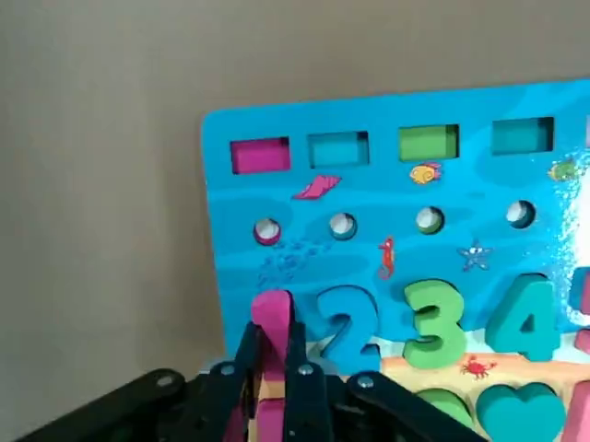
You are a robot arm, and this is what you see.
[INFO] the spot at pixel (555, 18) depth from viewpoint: 15.3cm
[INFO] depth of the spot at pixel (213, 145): 16.1cm
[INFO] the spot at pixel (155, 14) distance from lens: 15.6cm
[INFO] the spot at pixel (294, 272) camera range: 16.9cm
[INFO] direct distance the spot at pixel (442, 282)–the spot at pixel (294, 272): 6.9cm
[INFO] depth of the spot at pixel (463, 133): 15.8cm
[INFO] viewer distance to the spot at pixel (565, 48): 15.5cm
